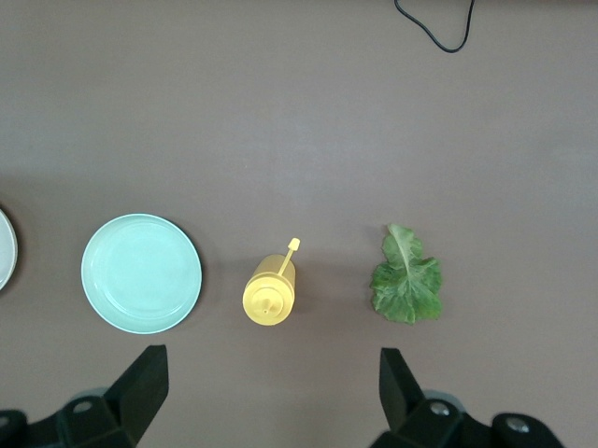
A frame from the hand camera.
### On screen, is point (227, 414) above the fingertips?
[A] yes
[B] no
[B] no

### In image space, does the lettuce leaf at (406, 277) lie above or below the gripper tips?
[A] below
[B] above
[B] above

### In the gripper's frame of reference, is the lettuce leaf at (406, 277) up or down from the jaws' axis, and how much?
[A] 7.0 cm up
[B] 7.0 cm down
[B] 7.0 cm down

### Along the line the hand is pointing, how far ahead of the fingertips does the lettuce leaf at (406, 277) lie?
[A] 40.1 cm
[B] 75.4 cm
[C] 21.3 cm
[A] 40.1 cm

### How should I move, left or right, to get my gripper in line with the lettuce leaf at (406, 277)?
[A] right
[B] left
[A] right

